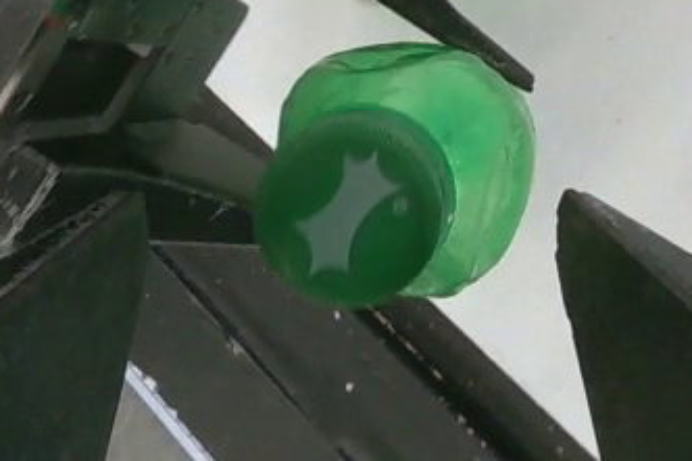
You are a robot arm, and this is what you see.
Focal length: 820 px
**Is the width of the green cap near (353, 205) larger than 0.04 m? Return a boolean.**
False

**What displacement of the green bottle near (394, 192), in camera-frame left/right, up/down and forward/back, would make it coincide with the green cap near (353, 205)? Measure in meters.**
Left 0.006 m, down 0.002 m, back 0.000 m.

